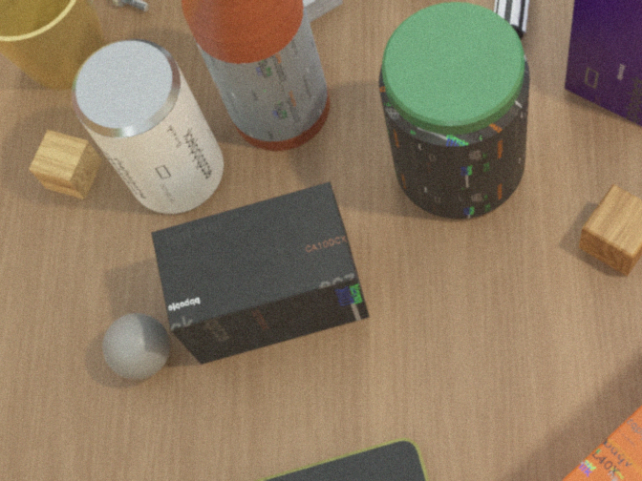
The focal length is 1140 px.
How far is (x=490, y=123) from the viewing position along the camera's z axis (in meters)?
0.62

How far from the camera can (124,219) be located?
771 millimetres

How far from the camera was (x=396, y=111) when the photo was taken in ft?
2.09

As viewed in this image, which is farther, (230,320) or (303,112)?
(303,112)

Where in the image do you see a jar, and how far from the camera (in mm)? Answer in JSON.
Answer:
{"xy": [456, 108], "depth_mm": 618}

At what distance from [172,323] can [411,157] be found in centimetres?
17.0

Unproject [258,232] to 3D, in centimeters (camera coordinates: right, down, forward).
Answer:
(-3.7, -0.5, 67.0)

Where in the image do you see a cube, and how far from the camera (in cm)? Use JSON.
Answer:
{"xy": [66, 164], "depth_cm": 75.8}

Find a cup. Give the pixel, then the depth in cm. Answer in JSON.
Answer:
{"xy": [44, 47], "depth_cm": 74.8}

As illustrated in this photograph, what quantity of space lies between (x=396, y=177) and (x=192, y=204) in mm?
137

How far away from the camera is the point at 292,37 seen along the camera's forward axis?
66.7cm

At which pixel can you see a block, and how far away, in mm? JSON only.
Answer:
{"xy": [620, 229], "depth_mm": 681}

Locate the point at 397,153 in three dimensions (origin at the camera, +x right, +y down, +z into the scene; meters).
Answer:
(0.046, -0.053, 0.685)

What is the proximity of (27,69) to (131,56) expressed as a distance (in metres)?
0.14

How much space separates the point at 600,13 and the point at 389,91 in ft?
0.45

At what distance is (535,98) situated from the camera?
2.495 ft

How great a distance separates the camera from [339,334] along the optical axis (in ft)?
2.36

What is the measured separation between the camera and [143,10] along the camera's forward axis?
0.82 metres

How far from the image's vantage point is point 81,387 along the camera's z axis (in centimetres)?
73.1
